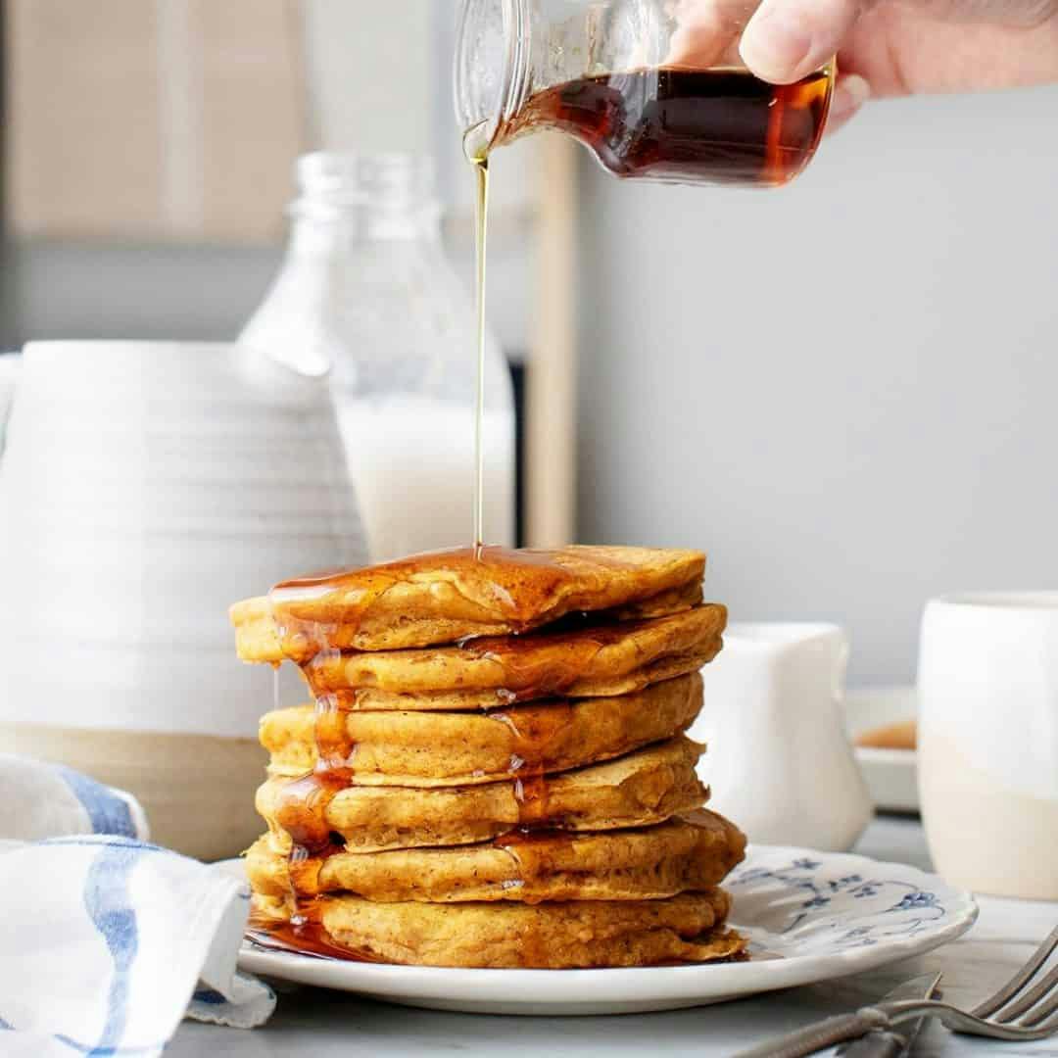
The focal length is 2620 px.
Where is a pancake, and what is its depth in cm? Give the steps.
Location: (517, 868)
Edge pixels: (251, 881), (742, 855)
Span in the image = sqrt((742 - 251)^2 + (881 - 855)^2) = 492 px
Actual span: about 11.3 cm
Depth = focal length * actual span / span in the image = 2620 * 11.3 / 492 = 60.2 cm
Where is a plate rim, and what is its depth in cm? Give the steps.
Location: (627, 978)
Edge pixels: (241, 967), (971, 925)
Span in the image = sqrt((971 - 241)^2 + (967 - 925)^2) = 731 px
Actual span: about 15.8 cm
Depth = focal length * actual span / span in the image = 2620 * 15.8 / 731 = 56.6 cm
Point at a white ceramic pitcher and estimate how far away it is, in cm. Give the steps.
Location: (783, 737)
Edge pixels: (759, 624), (806, 846)
Span in the image = sqrt((806 - 759)^2 + (846 - 624)^2) = 227 px
Actual span: about 6.8 cm
Depth = focal length * actual span / span in the image = 2620 * 6.8 / 227 = 78.5 cm
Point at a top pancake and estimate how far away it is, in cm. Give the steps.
Location: (462, 597)
Edge pixels: (234, 622), (703, 568)
Span in the image = sqrt((703 - 234)^2 + (622 - 568)^2) = 472 px
Actual span: about 11.1 cm
Depth = focal length * actual span / span in the image = 2620 * 11.1 / 472 = 61.6 cm
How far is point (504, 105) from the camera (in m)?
0.681
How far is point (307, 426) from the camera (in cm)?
76.5
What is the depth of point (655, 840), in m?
0.613
